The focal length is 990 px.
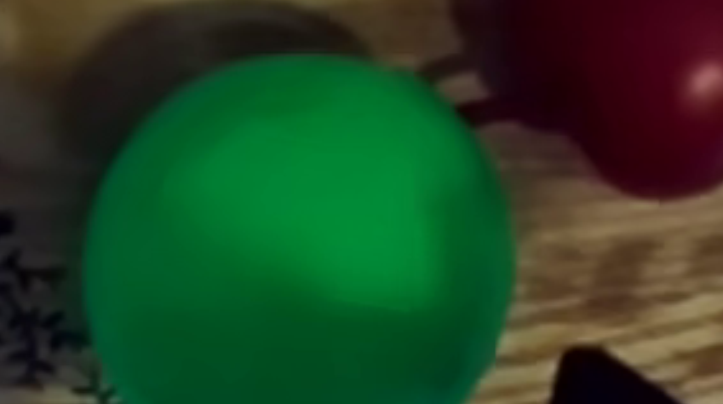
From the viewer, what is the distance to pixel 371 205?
14.1 cm

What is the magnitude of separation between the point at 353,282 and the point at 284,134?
23 millimetres

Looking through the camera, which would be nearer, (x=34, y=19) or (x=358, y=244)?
(x=358, y=244)

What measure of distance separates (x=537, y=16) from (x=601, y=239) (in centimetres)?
6.8

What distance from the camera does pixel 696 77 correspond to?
155 millimetres

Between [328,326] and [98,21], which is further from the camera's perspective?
[98,21]

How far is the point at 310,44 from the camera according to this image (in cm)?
18.2

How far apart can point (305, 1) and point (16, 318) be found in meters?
0.082

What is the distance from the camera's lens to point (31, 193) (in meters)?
0.174

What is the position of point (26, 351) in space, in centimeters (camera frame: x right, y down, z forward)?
(-6.5, 2.9, 18.4)

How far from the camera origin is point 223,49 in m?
0.178

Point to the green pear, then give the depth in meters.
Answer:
(297,285), 0.142 meters

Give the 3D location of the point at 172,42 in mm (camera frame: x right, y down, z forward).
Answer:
(-34, -29, 175)

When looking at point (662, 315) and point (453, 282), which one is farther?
point (662, 315)

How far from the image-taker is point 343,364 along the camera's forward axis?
0.481ft

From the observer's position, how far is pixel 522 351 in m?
0.222

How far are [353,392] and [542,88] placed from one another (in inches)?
2.44

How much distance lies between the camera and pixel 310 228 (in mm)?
141
